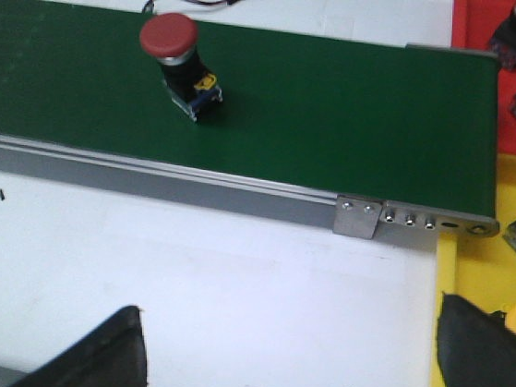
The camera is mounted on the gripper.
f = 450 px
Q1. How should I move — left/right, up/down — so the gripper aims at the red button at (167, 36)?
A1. left 3.3 inches, up 2.9 inches

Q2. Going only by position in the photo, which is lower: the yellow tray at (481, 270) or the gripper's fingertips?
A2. the gripper's fingertips

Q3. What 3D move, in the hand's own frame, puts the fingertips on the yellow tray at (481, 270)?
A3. right 6.0 inches, down 4.1 inches, forward 9.1 inches

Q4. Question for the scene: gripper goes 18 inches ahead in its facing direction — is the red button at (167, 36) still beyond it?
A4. no

